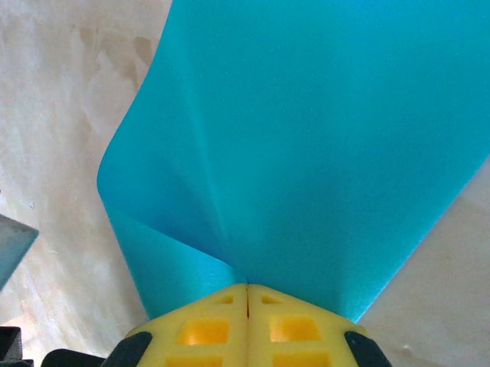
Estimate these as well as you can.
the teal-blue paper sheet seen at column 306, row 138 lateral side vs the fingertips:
right
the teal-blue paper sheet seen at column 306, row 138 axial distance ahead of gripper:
7 millimeters
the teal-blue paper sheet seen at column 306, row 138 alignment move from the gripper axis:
15 millimeters right and 50 millimeters up
